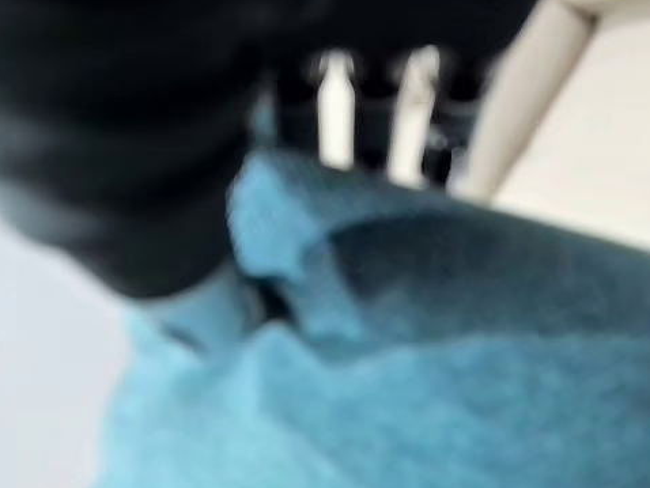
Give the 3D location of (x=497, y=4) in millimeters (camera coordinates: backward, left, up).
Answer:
(-74, -30, 41)

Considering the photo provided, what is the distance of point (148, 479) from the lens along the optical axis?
4.47 inches

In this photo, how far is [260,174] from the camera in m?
0.116

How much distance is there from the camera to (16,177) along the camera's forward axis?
6.5 centimetres

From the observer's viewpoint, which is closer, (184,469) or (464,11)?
(464,11)

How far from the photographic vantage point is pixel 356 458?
97 millimetres

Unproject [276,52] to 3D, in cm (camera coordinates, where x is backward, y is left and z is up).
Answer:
(-7.2, 0.8, 3.1)

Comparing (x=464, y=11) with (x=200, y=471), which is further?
(x=200, y=471)

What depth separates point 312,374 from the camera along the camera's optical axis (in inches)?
3.61

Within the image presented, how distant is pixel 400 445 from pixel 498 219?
61mm

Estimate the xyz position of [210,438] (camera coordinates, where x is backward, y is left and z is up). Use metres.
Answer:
(-0.107, 0.028, -0.048)

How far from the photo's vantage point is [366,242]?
0.364ft

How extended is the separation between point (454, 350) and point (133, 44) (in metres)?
0.086

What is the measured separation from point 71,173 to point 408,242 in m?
0.075

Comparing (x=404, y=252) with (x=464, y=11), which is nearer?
(x=464, y=11)

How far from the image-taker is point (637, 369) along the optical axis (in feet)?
0.297

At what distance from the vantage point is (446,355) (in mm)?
99

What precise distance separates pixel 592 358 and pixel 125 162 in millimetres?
100

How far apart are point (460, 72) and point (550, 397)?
78mm

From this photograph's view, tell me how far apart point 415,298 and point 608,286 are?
1.83 inches

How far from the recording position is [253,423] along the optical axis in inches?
3.90
